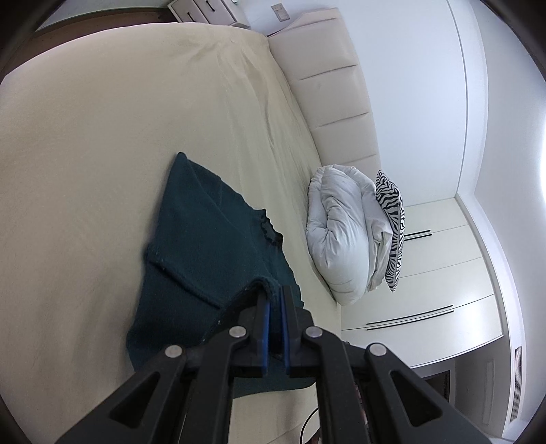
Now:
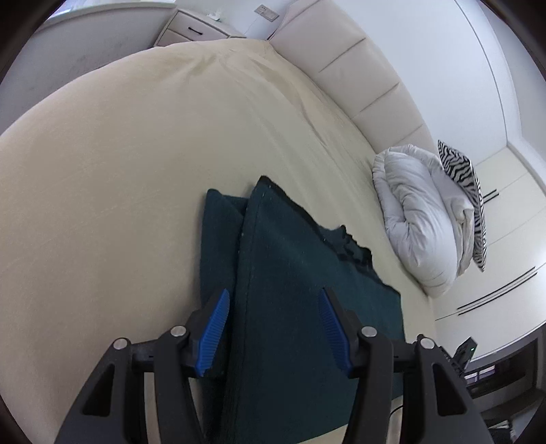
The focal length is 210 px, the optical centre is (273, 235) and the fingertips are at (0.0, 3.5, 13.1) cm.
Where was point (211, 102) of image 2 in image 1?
[198, 87]
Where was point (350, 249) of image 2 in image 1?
[264, 228]
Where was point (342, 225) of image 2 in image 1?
[264, 208]
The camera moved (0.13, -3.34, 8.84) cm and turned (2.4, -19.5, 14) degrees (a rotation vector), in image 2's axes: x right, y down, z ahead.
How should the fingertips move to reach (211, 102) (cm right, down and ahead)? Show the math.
Match in image 1: (198, 87)
Lens distortion: too large to triangulate
Depth by eye ≈ 23.6 cm
Right of the camera ≈ -8.5 cm
Down from the camera ≈ -18.3 cm
From the fingertips = (right, down, depth) - fingertips = (-8.5, -18.3, 23.6) - (0.0, 3.5, 13.1) = (-8.5, -21.8, 10.5) cm
Between the fingers? no
